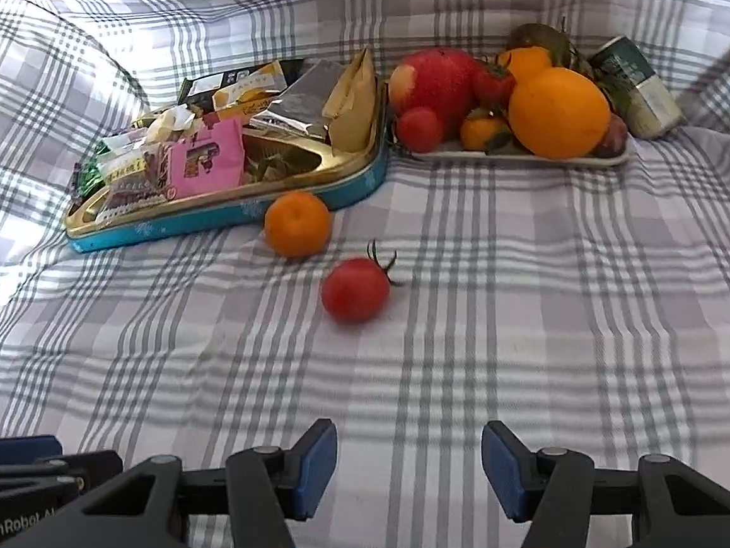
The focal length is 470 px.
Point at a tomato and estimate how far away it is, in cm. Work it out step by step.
Pixel: (355, 289)
Edge pixels: (331, 316), (381, 265)
Apparent size = √((381 - 331)² + (316 - 265)²) = 71 px
True size ≈ 3.9 cm
Distance from the camera = focal length × true size / apparent size = 470 × 3.9 / 71 = 25.8 cm
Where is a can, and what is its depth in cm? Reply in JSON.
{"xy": [649, 110], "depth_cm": 35.0}
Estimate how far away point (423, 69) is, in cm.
31.6
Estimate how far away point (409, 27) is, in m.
0.399
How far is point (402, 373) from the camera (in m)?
0.237
